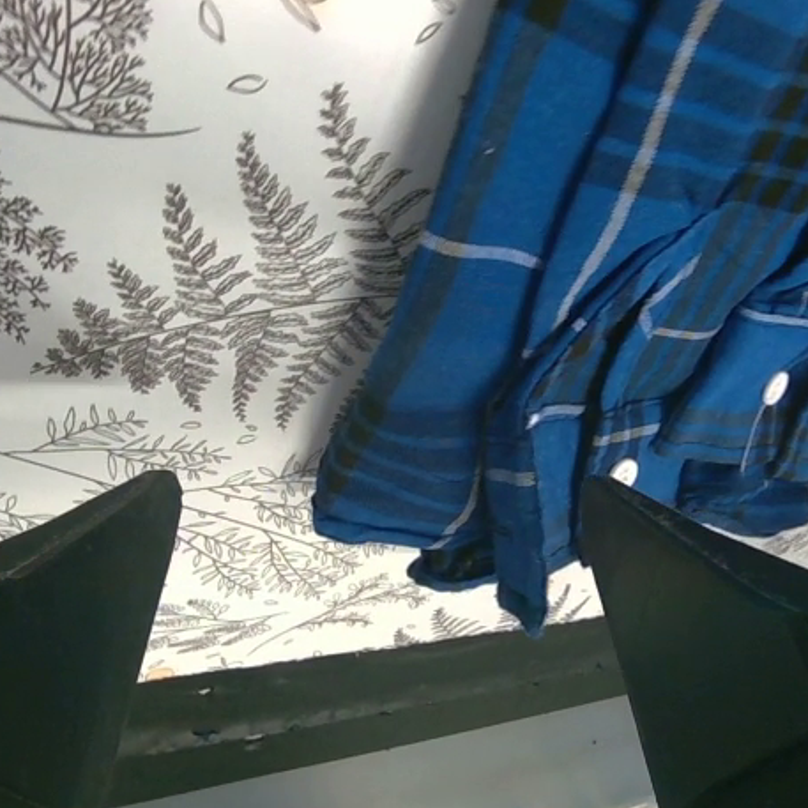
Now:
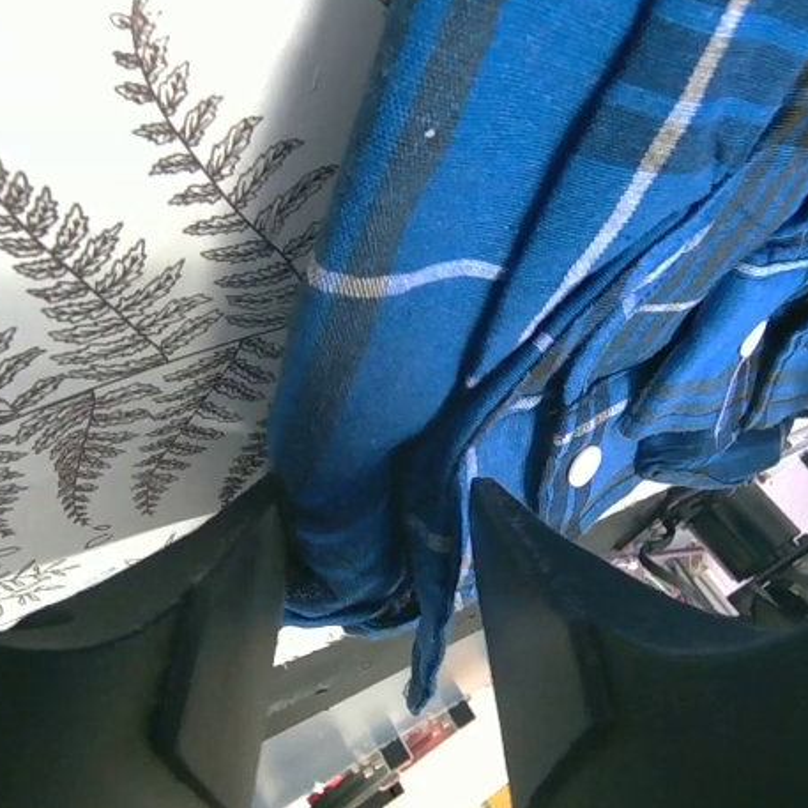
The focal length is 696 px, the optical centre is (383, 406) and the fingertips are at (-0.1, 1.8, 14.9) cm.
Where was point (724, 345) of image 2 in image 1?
[740, 382]
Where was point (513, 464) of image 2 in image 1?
[564, 462]
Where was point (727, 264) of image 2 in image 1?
[726, 301]
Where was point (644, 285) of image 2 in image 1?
[655, 303]
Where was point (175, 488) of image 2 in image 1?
[302, 411]
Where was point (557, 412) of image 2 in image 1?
[596, 417]
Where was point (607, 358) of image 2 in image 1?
[637, 376]
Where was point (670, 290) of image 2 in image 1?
[680, 316]
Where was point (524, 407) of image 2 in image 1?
[571, 413]
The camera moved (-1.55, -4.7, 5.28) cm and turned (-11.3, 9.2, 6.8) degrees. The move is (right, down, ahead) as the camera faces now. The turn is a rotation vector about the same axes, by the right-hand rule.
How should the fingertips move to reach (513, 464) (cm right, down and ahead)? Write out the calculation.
Match in image 1: (564, 462)
Lens distortion: small
With the camera's turn undone = (564, 462) rotated by (11.3, -9.2, -6.8) degrees = (446, 310)
Shift in y = 310 - 464 = -154 px
Pixels from centre = 310 - 406 = -96 px
Depth = (focal length * move down - pixels from centre * move ahead) / shift = (696 * (-4.7) - (-96) * 5.28) / (-154) = (-3271.2 - (-506.88)) / (-154) = -2764.32 / (-154) = 18.0 cm
Right of the camera = (x - centre x) * depth / focal length = (513 - 383) * 18.0 / 696 = 3.4 cm
Down from the camera = (y - centre y) * depth / focal length = (464 - 406) * 18.0 / 696 = 1.5 cm
From the fingertips = (right, down, depth) - fingertips = (3.4, 1.5, 18.0) - (-0.1, 1.8, 14.9) = (3.5, -0.3, 3.1) cm
Between the fingers? no
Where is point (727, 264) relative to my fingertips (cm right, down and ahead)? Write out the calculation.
Match in image 1: (726, 301)
Lens distortion: small
With the camera's turn undone = (726, 301) rotated by (11.3, -9.2, -6.8) degrees = (588, 132)
Shift in x = 588 - 727 = -139 px
Pixels from centre = 588 - 383 = 205 px
Depth = (focal length * move right - pixels from centre * move ahead) / shift = (696 * (-1.55) - 205 * 5.28) / (-139) = (-1078.8 - 1082.4) / (-139) = -2161.2 / (-139) = 15.5 cm
Right of the camera = (x - centre x) * depth / focal length = (727 - 383) * 15.5 / 696 = 7.7 cm
Down from the camera = (y - centre y) * depth / focal length = (264 - 406) * 15.5 / 696 = -3.2 cm
From the fingertips = (right, down, depth) - fingertips = (7.7, -3.2, 15.5) - (-0.1, 1.8, 14.9) = (7.8, -5.0, 0.6) cm
Between the fingers? no
